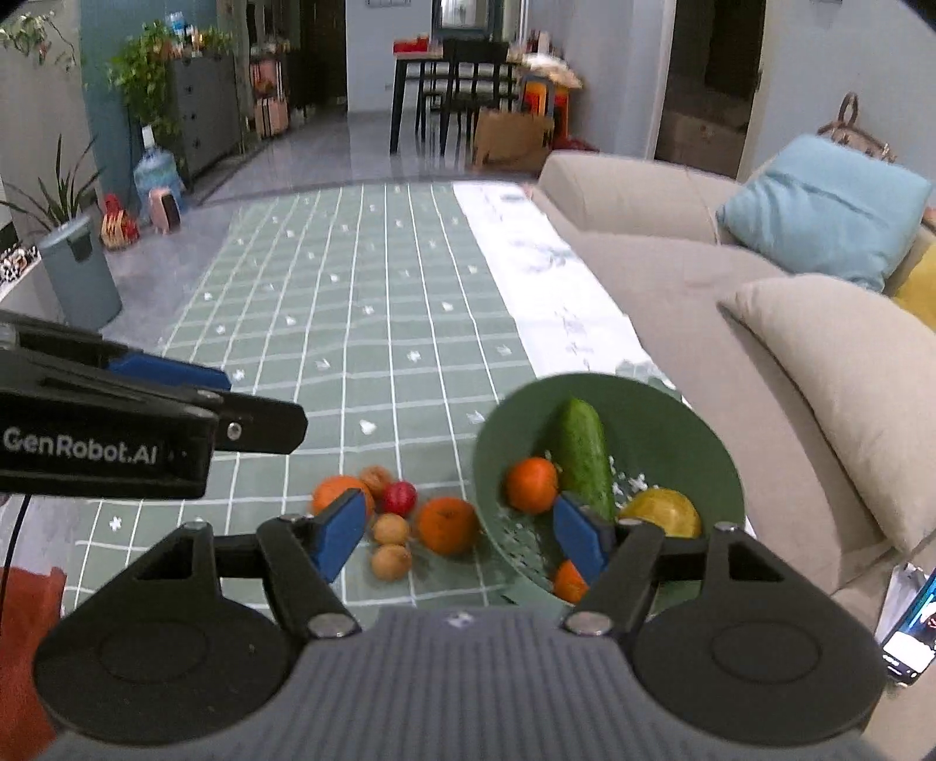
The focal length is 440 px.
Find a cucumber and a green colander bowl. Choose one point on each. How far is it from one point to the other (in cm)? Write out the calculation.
Cucumber: pixel (582, 460), depth: about 30.6 cm
Green colander bowl: pixel (673, 422), depth: about 32.0 cm
Gap across the image: about 8.5 cm
Depth gap = 32.0 - 30.6 = 1.4 cm
Distance = sqrt(gap across the image^2 + depth gap^2) = sqrt(8.5^2 + 1.4^2) = 8.6 cm
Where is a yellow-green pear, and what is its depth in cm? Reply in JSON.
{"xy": [664, 513], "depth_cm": 26.7}
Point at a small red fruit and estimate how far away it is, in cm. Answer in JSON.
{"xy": [399, 498], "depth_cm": 31.8}
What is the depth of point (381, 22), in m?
3.274
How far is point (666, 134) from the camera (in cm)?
258.1
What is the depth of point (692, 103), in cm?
318.4
